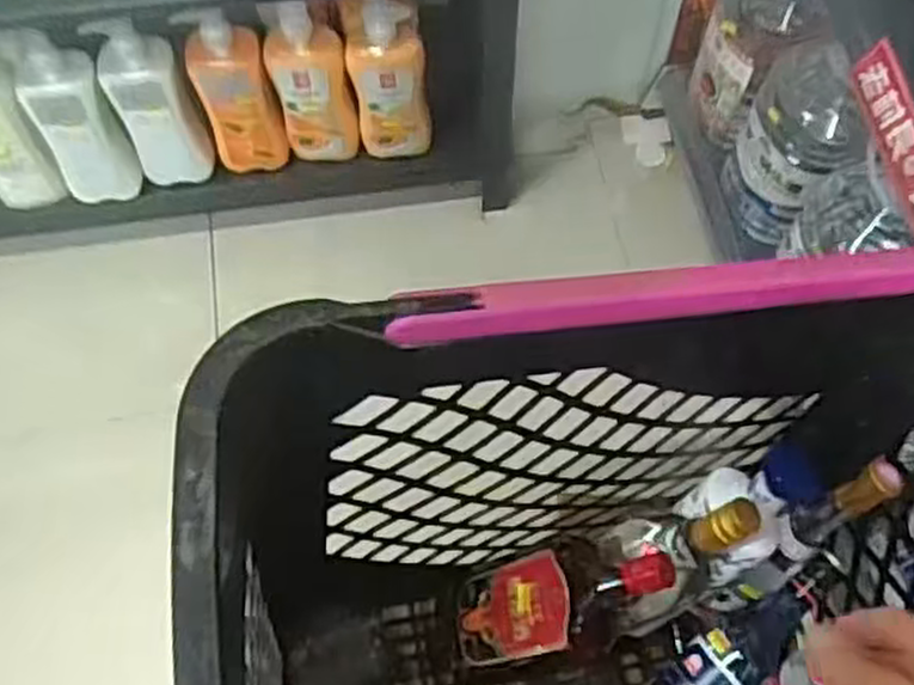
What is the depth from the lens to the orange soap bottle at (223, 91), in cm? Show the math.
Edges: (208, 8), (258, 171)
Physical size across the view ≈ 21.0 cm
Size in pixels = √((258 − 208)² + (171 − 8)²) = 170 px
Focal length ≈ 920 px
Depth = focal length × physical size / size in pixels = 920 × 21.0 / 170 = 113.6 cm
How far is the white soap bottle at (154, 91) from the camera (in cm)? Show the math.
Edges: (114, 18), (188, 184)
Physical size across the view ≈ 22.1 cm
Size in pixels = √((188 − 114)² + (184 − 18)²) = 182 px
Depth = focal length × physical size / size in pixels = 920 × 22.1 / 182 = 111.7 cm
